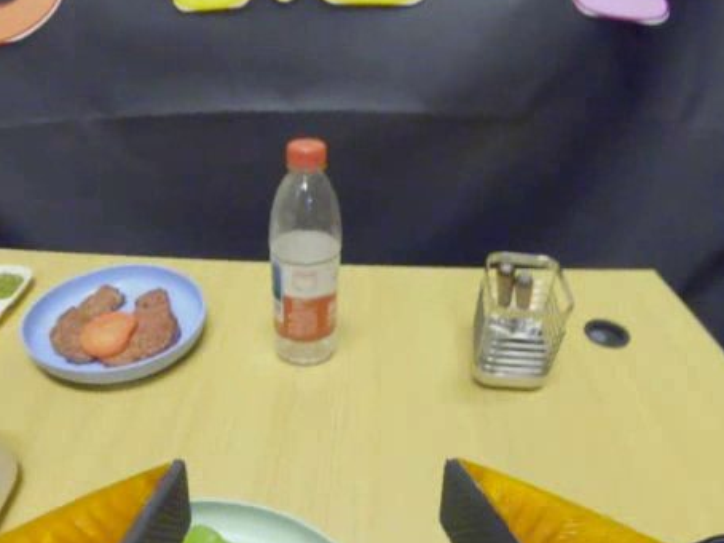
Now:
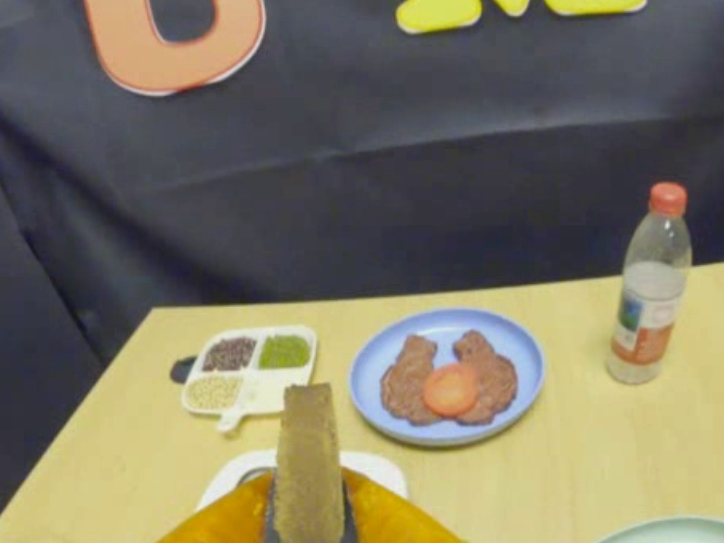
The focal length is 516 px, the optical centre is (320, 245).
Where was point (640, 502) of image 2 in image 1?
[244, 479]
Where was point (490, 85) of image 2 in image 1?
[250, 65]
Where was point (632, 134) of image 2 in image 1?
[386, 126]
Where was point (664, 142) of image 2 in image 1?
[423, 139]
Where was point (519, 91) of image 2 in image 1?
[270, 72]
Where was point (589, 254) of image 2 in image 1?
hidden
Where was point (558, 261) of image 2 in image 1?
hidden
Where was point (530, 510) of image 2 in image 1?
[127, 459]
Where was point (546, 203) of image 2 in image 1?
hidden
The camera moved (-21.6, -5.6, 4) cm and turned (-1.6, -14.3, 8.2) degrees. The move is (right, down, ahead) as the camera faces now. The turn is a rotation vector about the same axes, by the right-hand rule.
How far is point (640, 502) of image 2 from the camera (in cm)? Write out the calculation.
Match in image 1: (244, 479)
Lens distortion: too large to triangulate
Estimated depth ≈ 32.5 cm
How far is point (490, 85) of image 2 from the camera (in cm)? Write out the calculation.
Match in image 1: (250, 65)
Lens distortion: too large to triangulate
Estimated depth ≈ 65.8 cm
